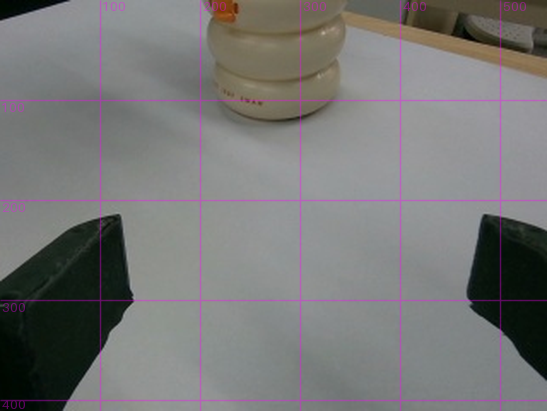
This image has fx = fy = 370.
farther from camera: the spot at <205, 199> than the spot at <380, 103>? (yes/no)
no
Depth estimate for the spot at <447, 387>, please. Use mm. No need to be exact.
approximately 153 millimeters
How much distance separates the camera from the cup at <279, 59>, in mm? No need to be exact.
approximately 248 millimeters
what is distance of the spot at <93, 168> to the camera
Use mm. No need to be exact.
approximately 252 millimeters
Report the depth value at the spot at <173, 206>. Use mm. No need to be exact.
approximately 227 millimeters
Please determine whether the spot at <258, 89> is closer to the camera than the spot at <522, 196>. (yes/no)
no
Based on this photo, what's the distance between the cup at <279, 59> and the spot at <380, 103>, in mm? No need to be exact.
approximately 103 millimeters
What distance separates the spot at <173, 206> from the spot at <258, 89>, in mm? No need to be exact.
approximately 105 millimeters
